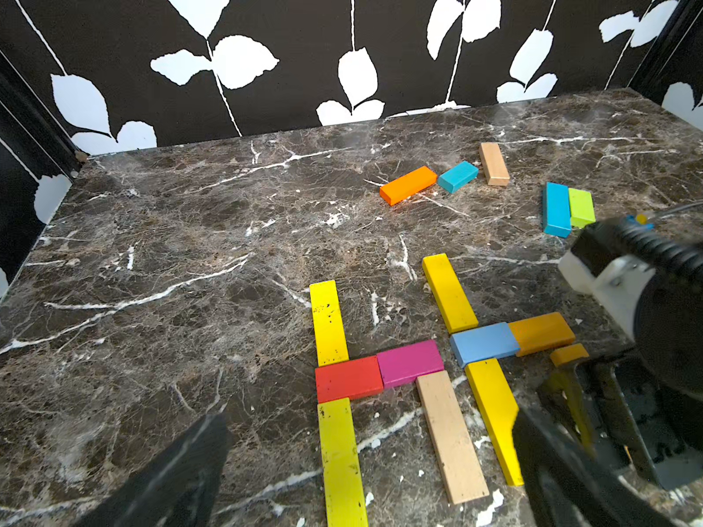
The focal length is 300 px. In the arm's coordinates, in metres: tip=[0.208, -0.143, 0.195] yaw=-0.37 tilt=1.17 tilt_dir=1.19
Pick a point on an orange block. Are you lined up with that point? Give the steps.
Orange block: at (422, 178)
Spot straight below the gripper: (362, 481)
Offset right in the picture ~ 0.090 m
Offset up in the picture ~ 0.352 m
Picture right, in the arm's axes = (cos(yaw), sin(yaw)) = (cos(-0.37), sin(-0.37)) = (0.932, -0.362)
Picture up, in the arm's axes = (-sin(yaw), cos(yaw)) = (0.362, 0.932)
Move = offset right * picture right + offset up * picture up = 0.090 * (0.932, -0.362) + 0.352 * (0.362, 0.932) = (0.211, 0.295) m
Target = tip + move = (0.208, -0.143) + (0.211, 0.295) = (0.419, 0.152) m
Length of the move = sqrt(0.211**2 + 0.295**2) = 0.363 m
Lined up (within 0.02 m)? 0.363 >= 0.02, so no
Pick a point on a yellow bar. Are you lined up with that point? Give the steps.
Yellow bar: at (339, 458)
Spot straight below the gripper: (362, 481)
Offset right in the picture ~ -0.018 m
Offset up in the picture ~ 0.013 m
Picture right, in the arm's axes = (cos(yaw), sin(yaw)) = (cos(-0.37), sin(-0.37)) = (0.932, -0.362)
Picture up, in the arm's axes = (-sin(yaw), cos(yaw)) = (0.362, 0.932)
Move = offset right * picture right + offset up * picture up = -0.018 * (0.932, -0.362) + 0.013 * (0.362, 0.932) = (-0.012, 0.019) m
Target = tip + move = (0.208, -0.143) + (-0.012, 0.019) = (0.196, -0.124) m
Length of the move = sqrt((-0.012)**2 + 0.019**2) = 0.022 m
Lined up (within 0.02 m)? 0.022 >= 0.02, so no
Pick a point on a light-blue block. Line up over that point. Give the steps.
Light-blue block: at (486, 343)
Spot straight below the gripper: (362, 481)
Offset right in the picture ~ 0.123 m
Offset up in the picture ~ 0.104 m
Picture right, in the arm's axes = (cos(yaw), sin(yaw)) = (cos(-0.37), sin(-0.37)) = (0.932, -0.362)
Picture up, in the arm's axes = (-sin(yaw), cos(yaw)) = (0.362, 0.932)
Move = offset right * picture right + offset up * picture up = 0.123 * (0.932, -0.362) + 0.104 * (0.362, 0.932) = (0.152, 0.052) m
Target = tip + move = (0.208, -0.143) + (0.152, 0.052) = (0.360, -0.091) m
Length of the move = sqrt(0.152**2 + 0.052**2) = 0.161 m
Lined up to begin with (within 0.02 m)? 0.161 >= 0.02, so no
